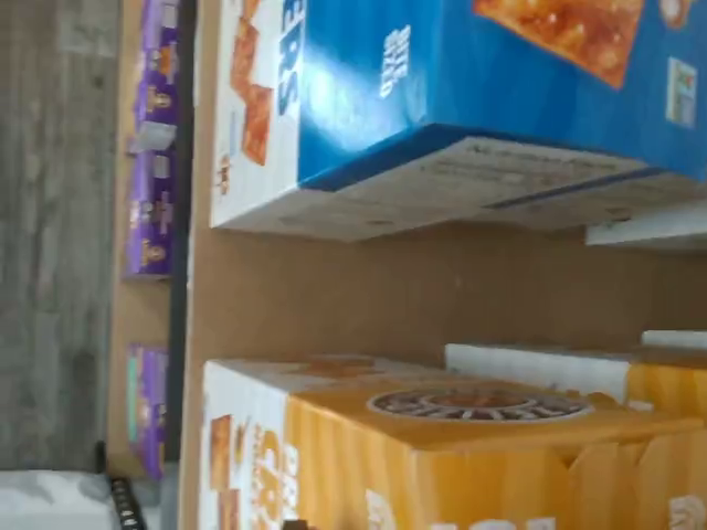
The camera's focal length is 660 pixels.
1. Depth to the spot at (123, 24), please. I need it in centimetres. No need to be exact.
approx. 96 cm
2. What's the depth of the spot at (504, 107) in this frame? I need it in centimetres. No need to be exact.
approx. 12 cm
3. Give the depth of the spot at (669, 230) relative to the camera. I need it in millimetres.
approx. 357 mm
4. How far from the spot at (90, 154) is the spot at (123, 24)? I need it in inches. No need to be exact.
approx. 8 in
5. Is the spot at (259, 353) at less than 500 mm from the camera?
yes
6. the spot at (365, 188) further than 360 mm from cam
no
